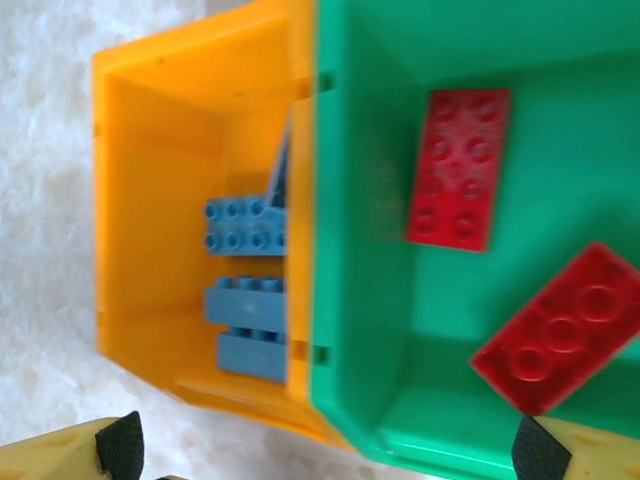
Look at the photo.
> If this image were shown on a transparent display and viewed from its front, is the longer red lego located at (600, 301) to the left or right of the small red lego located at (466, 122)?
right
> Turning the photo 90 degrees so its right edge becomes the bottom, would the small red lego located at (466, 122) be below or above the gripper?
below
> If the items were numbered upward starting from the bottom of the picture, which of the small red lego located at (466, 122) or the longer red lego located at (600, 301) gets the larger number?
the small red lego
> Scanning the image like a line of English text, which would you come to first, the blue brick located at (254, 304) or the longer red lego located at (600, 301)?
the blue brick
